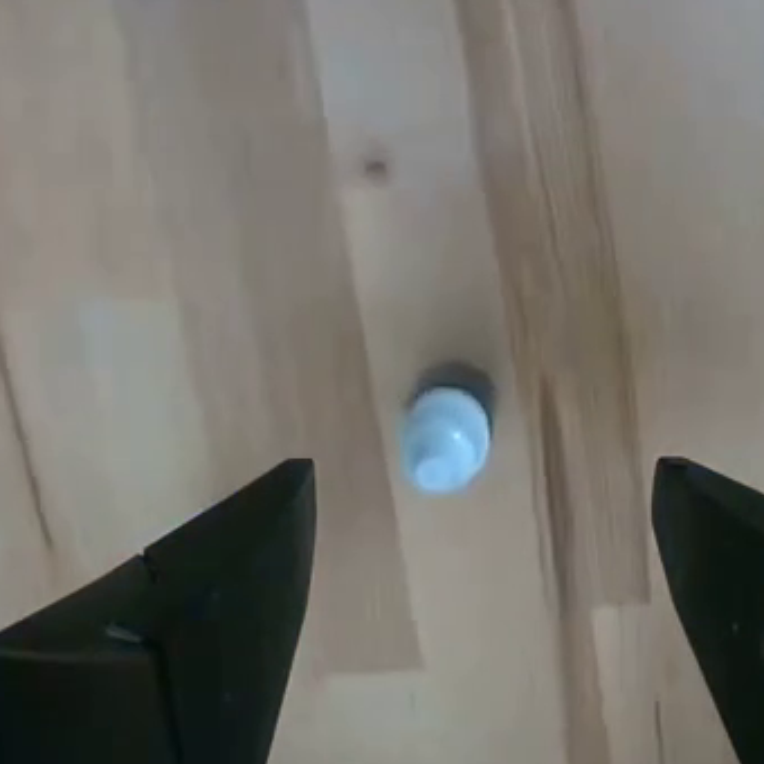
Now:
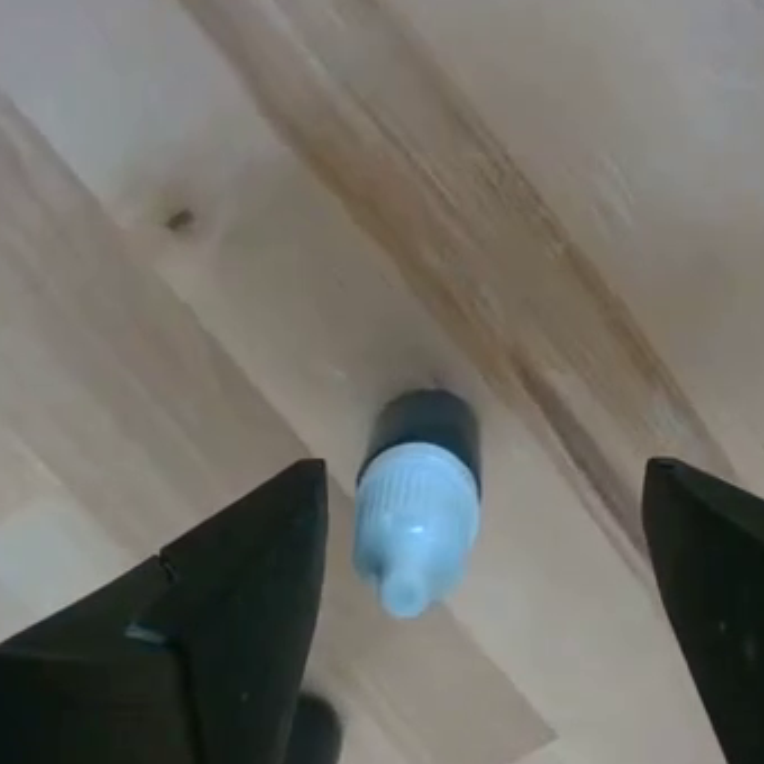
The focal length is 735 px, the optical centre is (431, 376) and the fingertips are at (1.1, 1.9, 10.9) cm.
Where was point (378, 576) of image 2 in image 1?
[418, 458]
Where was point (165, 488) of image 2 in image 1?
[250, 347]
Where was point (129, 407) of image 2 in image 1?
[260, 275]
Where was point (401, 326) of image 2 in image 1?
[480, 315]
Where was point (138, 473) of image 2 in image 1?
[237, 324]
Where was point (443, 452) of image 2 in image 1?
[479, 408]
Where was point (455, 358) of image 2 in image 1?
[504, 356]
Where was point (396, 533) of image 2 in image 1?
[441, 436]
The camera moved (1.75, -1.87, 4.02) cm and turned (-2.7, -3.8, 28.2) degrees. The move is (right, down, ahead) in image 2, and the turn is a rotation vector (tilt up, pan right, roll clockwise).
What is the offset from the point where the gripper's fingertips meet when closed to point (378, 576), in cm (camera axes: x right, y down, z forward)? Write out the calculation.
In image 1: (418, 458)
Lens distortion: small
Without the rotation = (418, 458) rotated by (2.7, 3.8, -28.2) degrees = (497, 409)
Parallax in y = 409 - 576 = -167 px
Pixels from centre = 409 - 376 = 33 px
Depth = (focal length · move down - pixels from centre · move ahead) / parallax = (735 · (-1.87) - 33 · 4.02) / (-167) = (-1374.45 - 132.66) / (-167) = -1507.11 / (-167) = 9.0 cm
Right of the camera = (x - centre x) · depth / focal length = (378 - 431) · 9.0 / 735 = -0.6 cm
Down from the camera = (y - centre y) · depth / focal length = (576 - 376) · 9.0 / 735 = 2.4 cm
Offset = (right, down, depth) - fingertips = (-0.6, 2.4, 9.0) - (1.1, 1.9, 10.9) = (-1.7, 0.5, -1.9) cm
Between the fingers? yes
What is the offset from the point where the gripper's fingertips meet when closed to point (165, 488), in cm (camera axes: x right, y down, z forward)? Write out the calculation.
In image 1: (250, 347)
Lens distortion: small
Without the rotation = (250, 347) rotated by (2.7, 3.8, -28.2) degrees = (298, 390)
Parallax in x = 298 - 165 = 133 px
Pixels from centre = 298 - 431 = -133 px
Depth = (focal length · move right - pixels from centre · move ahead) / parallax = (735 · 1.75 - (-133) · 4.02) / 133 = (1286.25 - (-534.66)) / 133 = 1820.91 / 133 = 13.7 cm
Right of the camera = (x - centre x) · depth / focal length = (165 - 431) · 13.7 / 735 = -5.0 cm
Down from the camera = (y - centre y) · depth / focal length = (488 - 376) · 13.7 / 735 = 2.1 cm
Offset = (right, down, depth) - fingertips = (-5.0, 2.1, 13.7) - (1.1, 1.9, 10.9) = (-6.1, 0.2, 2.8) cm
Between the fingers? no
